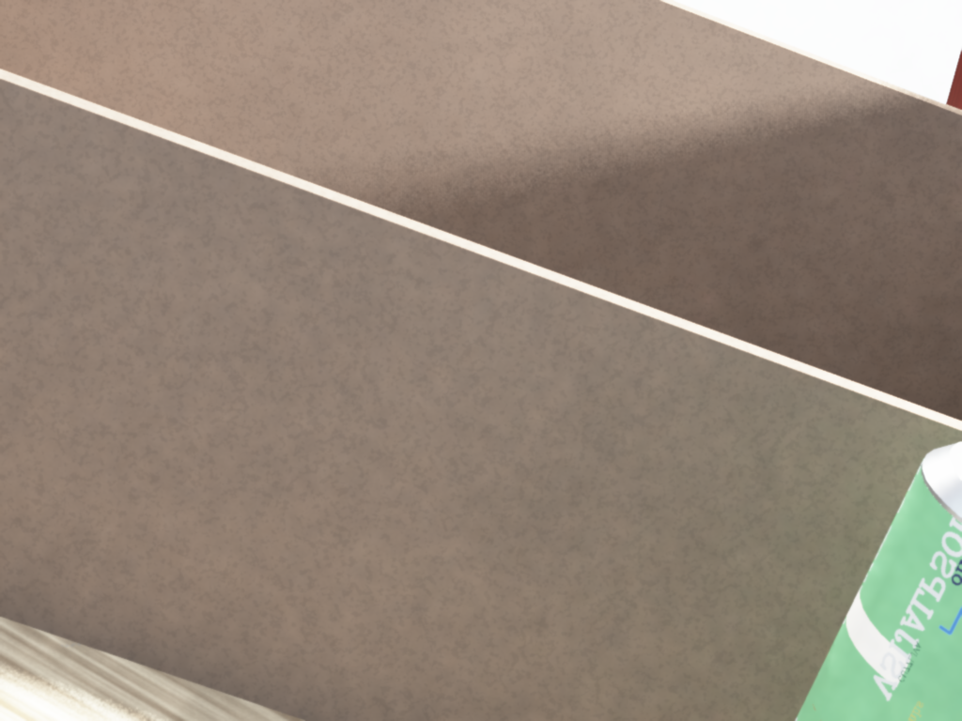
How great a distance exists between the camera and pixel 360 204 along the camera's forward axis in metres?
0.71

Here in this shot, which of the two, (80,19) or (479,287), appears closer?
(479,287)

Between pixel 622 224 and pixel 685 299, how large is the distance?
0.03 m

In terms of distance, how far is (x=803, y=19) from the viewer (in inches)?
149.68

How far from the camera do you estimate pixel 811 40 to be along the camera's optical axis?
3.82 meters

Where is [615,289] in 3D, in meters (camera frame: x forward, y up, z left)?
(0.985, 0.021, -0.040)

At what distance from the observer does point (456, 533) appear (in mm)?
734

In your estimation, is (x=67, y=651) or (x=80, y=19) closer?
(x=67, y=651)

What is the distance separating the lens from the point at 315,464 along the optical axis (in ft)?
2.38

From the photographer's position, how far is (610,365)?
0.72 m

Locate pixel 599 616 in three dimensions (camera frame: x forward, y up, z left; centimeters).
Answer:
(74.2, -5.7, -2.7)

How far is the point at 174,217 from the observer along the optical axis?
704mm

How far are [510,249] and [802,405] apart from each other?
269 millimetres

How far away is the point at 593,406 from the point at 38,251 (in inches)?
4.88

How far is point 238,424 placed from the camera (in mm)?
723

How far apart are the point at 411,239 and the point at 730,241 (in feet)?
0.94

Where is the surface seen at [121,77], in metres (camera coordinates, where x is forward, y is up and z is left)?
(0.959, 0.082, 0.104)

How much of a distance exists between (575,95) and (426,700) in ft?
0.87

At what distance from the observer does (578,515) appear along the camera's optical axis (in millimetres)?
732

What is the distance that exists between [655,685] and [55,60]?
308mm
